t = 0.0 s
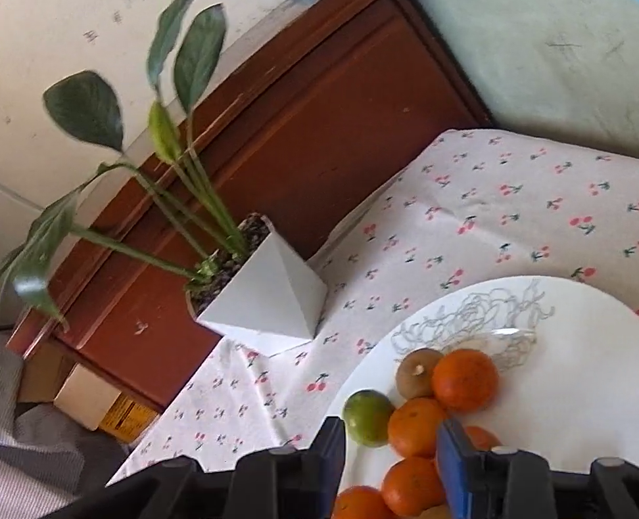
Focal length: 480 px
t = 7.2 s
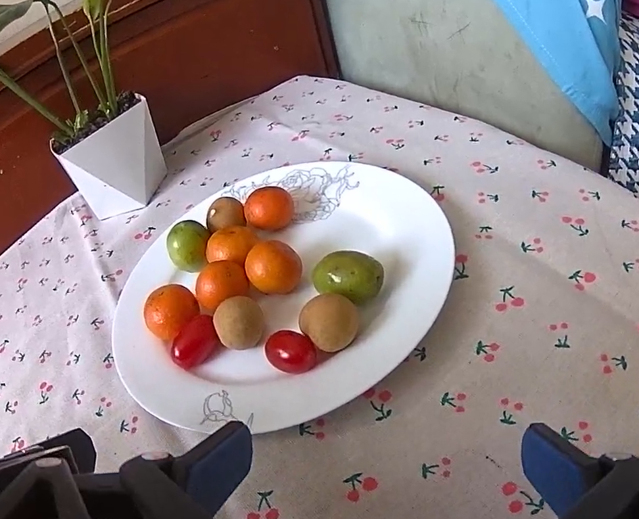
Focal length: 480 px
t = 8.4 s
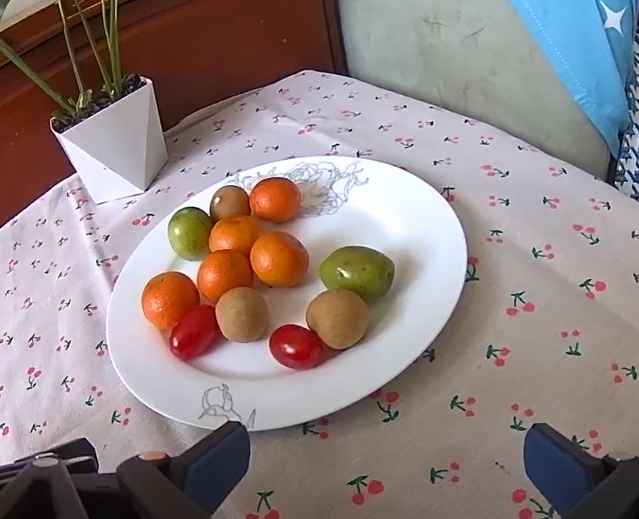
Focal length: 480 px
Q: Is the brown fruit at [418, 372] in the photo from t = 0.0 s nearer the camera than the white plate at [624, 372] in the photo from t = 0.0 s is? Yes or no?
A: No
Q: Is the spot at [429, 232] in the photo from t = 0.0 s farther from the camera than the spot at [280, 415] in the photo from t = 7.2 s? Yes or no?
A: Yes
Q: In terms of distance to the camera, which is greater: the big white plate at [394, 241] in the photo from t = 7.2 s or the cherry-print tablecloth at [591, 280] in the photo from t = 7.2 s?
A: The big white plate
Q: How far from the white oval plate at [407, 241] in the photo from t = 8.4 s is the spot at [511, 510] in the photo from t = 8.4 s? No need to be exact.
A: About 6 in
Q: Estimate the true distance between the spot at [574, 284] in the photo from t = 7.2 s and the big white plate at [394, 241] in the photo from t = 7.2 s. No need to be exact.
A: About 4 in
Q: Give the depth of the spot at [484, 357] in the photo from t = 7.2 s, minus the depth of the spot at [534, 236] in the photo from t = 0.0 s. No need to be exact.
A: -3 in
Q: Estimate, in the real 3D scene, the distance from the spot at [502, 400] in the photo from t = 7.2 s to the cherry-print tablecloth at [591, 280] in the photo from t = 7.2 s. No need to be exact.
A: About 3 in
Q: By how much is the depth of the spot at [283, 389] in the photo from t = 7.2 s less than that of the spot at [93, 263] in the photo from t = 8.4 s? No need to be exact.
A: 4 in
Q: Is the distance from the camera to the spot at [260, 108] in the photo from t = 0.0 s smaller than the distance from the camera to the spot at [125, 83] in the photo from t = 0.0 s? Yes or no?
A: Yes
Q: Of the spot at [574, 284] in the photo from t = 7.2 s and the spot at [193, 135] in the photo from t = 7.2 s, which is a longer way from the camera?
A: The spot at [193, 135] in the photo from t = 7.2 s
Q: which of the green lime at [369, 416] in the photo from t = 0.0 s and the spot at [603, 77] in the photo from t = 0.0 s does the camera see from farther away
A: The spot at [603, 77] in the photo from t = 0.0 s
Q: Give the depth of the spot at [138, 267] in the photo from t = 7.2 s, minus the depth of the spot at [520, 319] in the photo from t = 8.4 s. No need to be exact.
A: 4 in
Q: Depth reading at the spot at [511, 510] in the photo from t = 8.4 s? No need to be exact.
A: About 6 in
